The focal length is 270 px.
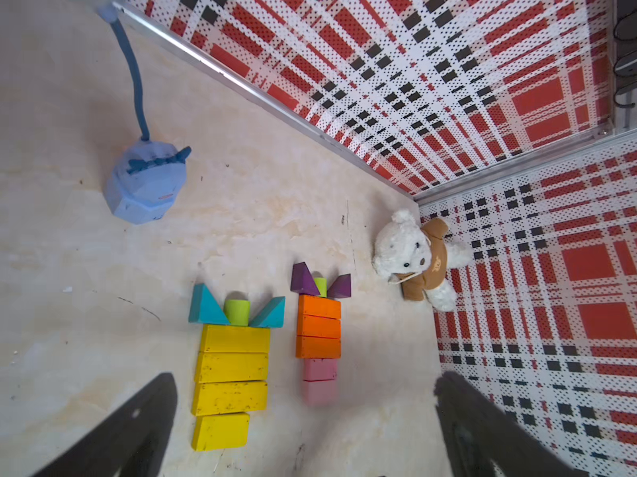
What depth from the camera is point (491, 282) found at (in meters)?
0.740

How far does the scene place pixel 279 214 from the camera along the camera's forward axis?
1.463 ft

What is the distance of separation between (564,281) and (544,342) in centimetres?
13.9

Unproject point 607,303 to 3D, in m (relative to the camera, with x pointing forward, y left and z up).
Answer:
(0.590, -0.601, -0.127)

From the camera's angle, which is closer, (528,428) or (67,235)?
(67,235)

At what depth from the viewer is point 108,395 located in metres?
0.246

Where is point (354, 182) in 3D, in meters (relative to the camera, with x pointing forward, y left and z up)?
(0.636, -0.083, 0.124)

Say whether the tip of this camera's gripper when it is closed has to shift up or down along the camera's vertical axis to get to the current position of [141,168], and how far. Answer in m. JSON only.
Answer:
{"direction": "up", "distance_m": 0.105}

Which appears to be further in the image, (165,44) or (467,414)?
(165,44)

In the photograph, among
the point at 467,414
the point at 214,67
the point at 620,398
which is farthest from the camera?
the point at 620,398

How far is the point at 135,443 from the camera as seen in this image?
0.244 ft

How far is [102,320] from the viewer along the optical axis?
10.00 inches

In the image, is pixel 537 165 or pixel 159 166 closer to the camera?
pixel 159 166

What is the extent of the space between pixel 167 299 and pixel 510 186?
849mm

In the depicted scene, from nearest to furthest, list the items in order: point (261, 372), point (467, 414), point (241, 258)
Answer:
point (467, 414) → point (261, 372) → point (241, 258)

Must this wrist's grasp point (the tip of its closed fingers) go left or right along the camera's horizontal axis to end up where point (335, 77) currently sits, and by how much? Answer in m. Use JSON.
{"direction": "right", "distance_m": 0.034}

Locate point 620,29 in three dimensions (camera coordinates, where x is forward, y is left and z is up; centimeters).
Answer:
(36.9, -39.5, 25.8)

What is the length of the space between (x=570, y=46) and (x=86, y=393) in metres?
0.775

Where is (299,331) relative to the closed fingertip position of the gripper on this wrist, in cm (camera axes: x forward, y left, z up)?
(32.1, 2.6, -8.5)

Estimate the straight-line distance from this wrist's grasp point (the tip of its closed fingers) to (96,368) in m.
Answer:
0.261

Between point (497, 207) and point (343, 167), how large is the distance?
46.3 cm

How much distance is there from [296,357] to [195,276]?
191 mm

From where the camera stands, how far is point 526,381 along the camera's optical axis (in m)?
0.653

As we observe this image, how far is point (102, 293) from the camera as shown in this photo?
25.8 cm

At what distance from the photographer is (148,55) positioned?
1.122 ft

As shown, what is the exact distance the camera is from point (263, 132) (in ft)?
1.508

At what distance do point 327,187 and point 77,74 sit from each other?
0.403 meters
